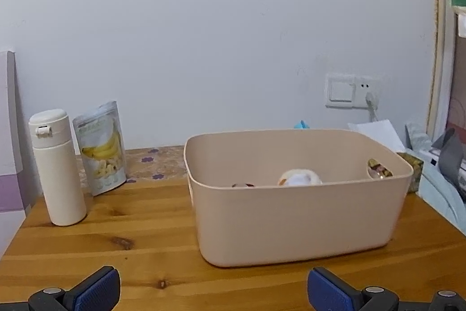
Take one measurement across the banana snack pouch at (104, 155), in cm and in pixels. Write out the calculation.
Actual span ≈ 15.1 cm
Opposite edges: (93, 110), (113, 189)
Span in pixels = √((113 - 93)² + (189 - 110)²) = 81 px
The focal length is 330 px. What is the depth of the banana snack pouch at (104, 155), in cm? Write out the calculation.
Distance from the camera = focal length · actual span / span in pixels = 330 · 15.1 / 81 = 61.5 cm
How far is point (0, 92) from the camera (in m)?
0.636
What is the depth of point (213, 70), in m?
0.762
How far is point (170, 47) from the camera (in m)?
0.724
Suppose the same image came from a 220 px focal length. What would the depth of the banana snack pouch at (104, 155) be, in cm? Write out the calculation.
Distance from the camera = focal length · actual span / span in pixels = 220 · 15.1 / 81 = 41.0 cm
